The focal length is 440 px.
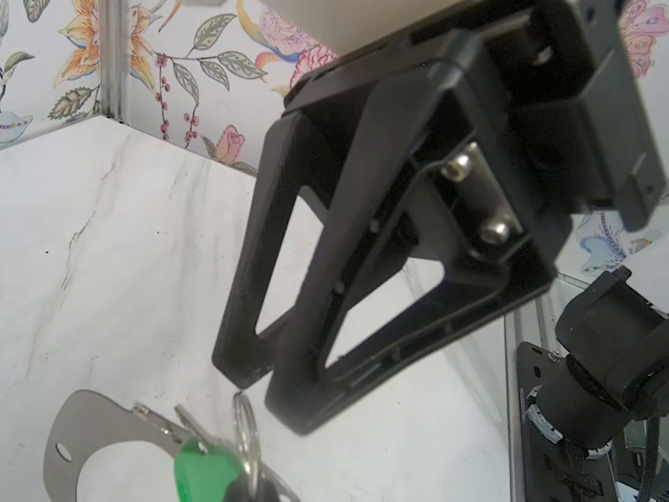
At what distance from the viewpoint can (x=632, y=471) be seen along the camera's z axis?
17.75 inches

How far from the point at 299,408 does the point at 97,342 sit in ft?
1.087

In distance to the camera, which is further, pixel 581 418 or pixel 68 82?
pixel 68 82

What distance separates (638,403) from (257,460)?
36.6 centimetres

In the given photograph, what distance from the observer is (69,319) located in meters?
0.368

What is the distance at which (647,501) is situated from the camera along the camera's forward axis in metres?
0.376

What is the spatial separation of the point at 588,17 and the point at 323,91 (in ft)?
0.210

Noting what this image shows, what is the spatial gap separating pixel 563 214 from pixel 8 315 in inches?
16.65

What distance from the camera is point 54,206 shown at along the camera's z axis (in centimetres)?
49.0

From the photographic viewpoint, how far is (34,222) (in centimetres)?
45.6

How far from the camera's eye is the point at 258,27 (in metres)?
0.677

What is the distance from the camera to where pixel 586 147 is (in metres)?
0.112

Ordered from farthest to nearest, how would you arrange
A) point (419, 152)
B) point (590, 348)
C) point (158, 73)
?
point (158, 73) → point (590, 348) → point (419, 152)

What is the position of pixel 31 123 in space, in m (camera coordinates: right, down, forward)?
(-0.490, -0.194, 0.629)

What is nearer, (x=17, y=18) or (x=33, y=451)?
(x=33, y=451)

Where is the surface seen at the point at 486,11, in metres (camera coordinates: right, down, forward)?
(0.033, -0.052, 0.110)

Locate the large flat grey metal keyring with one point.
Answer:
(67, 454)

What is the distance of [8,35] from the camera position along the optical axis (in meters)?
0.545

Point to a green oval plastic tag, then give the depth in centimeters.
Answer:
(205, 488), 11.2 centimeters
